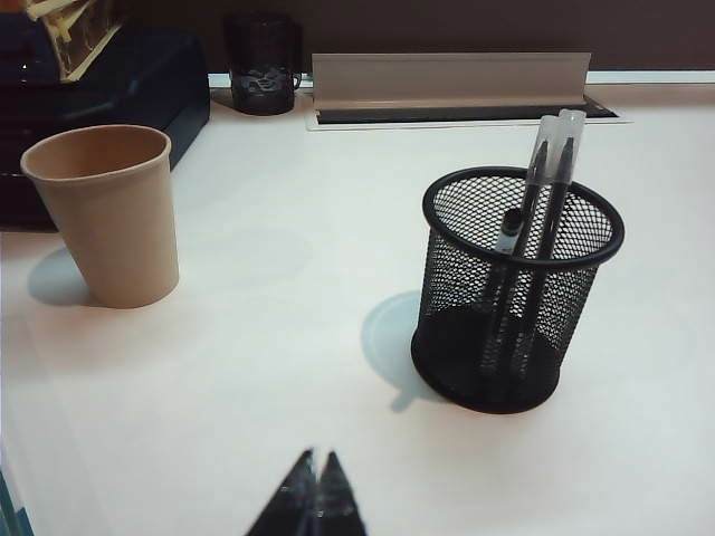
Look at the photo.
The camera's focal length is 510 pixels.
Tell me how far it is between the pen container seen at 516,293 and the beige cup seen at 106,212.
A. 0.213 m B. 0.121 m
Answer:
A. 0.213 m
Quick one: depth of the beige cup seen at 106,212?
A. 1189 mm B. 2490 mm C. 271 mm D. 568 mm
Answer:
C. 271 mm
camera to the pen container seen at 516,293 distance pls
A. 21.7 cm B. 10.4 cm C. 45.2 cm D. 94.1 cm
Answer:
A. 21.7 cm
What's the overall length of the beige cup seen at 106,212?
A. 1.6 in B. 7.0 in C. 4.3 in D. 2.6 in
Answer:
C. 4.3 in
